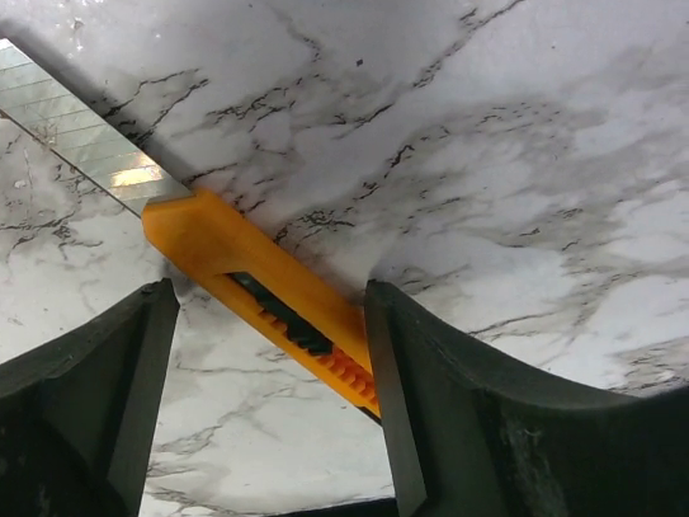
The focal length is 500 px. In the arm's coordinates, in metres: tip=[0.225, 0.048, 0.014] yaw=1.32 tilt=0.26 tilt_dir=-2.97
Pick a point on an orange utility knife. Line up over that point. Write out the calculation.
Orange utility knife: at (202, 235)
Where the gripper would land: (267, 295)
Error right in the picture ≈ -0.015 m
Error up in the picture ≈ 0.026 m
Picture right, in the arm's axes = (cos(yaw), sin(yaw)) = (cos(1.32), sin(1.32)) = (0.248, 0.969)
Picture up, in the arm's axes = (-sin(yaw), cos(yaw)) = (-0.969, 0.248)
Move = error right × picture right + error up × picture up = -0.015 × (0.248, 0.969) + 0.026 × (-0.969, 0.248) = (-0.029, -0.008) m
Goal = tip + move = (0.225, 0.048) + (-0.029, -0.008) = (0.196, 0.040) m
Length of the move = √((-0.029)² + (-0.008)²) = 0.030 m
Lined up already (within 0.02 m)? 0.030 ≥ 0.02, so no
